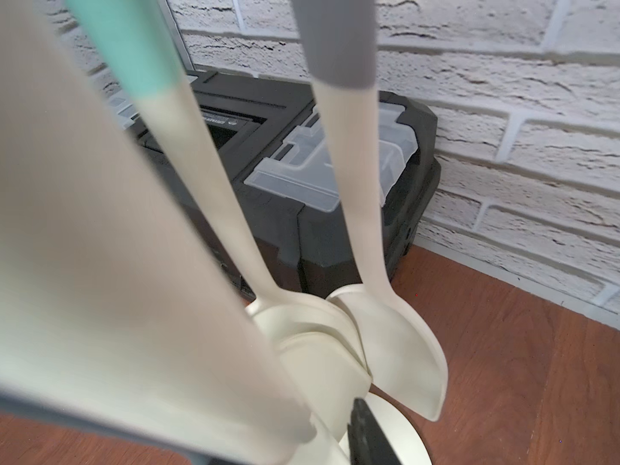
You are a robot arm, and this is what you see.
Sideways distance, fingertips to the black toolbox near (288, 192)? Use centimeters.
1.5 centimeters to the left.
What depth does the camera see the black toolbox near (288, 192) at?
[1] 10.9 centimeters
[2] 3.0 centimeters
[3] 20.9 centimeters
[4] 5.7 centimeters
3
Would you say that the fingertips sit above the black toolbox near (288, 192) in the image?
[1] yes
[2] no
2
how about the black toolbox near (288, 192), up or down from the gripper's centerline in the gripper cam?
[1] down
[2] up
2
